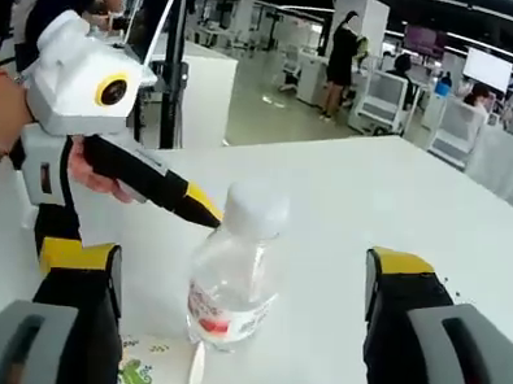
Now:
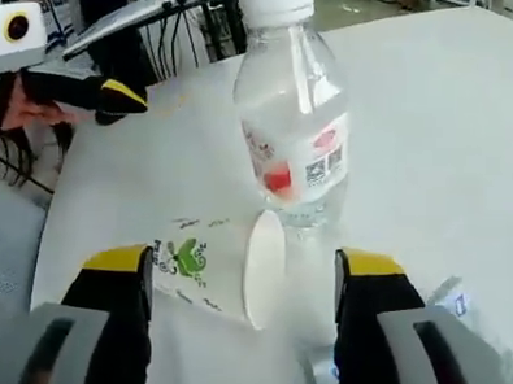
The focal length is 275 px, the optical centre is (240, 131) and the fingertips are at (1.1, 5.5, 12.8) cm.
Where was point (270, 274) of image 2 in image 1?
out of view
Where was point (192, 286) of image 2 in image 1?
out of view
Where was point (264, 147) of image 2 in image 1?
[212, 308]
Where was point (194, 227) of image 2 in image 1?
[135, 348]
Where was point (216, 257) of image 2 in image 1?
[161, 378]
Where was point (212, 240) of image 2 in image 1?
[156, 364]
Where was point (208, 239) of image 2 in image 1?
[152, 363]
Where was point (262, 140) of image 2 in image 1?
[212, 305]
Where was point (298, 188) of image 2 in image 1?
[230, 334]
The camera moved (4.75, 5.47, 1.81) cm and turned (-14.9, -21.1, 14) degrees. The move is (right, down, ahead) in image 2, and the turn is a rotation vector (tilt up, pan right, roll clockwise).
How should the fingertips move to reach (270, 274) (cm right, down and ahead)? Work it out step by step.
Match in image 1: out of view, so can't triangulate
Depth ≈ 15.6 cm
Right of the camera ≈ 1.9 cm
Down from the camera ≈ 9.0 cm
Offset = (right, down, depth) − fingertips = (1.9, 9.0, 15.6) − (1.1, 5.5, 12.8) = (0.8, 3.5, 2.8) cm
Between the fingers? no
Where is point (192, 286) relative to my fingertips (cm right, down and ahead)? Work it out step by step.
Match in image 1: out of view, so can't triangulate
Depth ≈ 13.6 cm
Right of the camera ≈ -2.7 cm
Down from the camera ≈ 8.7 cm
Offset = (right, down, depth) − fingertips = (-2.7, 8.7, 13.6) − (1.1, 5.5, 12.8) = (-3.8, 3.2, 0.8) cm
Between the fingers? no
